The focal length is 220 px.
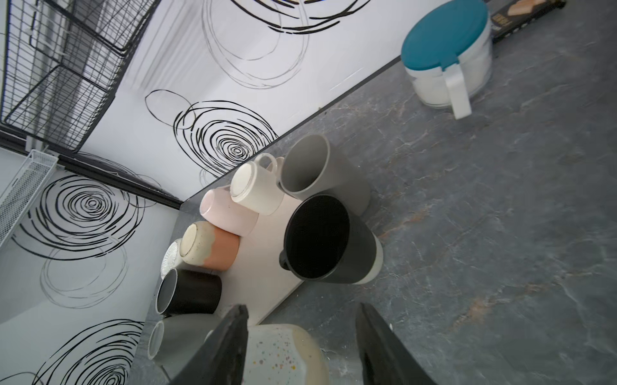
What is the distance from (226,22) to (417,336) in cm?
52.0

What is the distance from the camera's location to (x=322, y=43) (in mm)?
404

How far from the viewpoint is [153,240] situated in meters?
0.81

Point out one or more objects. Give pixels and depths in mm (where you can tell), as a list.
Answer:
- speckled mug (287, 358): 161 mm
- teal-lidded jar (443, 50): 233 mm
- black mug (320, 240)
- grey mug (310, 167)

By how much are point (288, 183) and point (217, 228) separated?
258mm

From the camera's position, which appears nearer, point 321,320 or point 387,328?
point 387,328

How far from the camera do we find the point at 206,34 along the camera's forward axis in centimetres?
40.4

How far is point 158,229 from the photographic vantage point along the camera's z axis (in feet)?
2.74

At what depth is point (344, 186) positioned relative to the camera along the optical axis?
26.7 cm

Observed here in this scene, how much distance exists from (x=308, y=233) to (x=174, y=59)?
0.45 meters

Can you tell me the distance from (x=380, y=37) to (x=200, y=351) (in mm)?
477

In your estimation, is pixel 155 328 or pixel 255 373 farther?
pixel 155 328

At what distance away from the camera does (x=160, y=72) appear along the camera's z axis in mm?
472

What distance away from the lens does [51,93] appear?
459mm

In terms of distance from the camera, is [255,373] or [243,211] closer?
[255,373]

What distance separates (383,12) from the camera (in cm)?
36.0

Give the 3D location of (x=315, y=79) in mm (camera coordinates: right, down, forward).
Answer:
(30, -225, 461)

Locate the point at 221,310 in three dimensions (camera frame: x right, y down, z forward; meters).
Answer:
(-0.163, 0.228, 0.439)
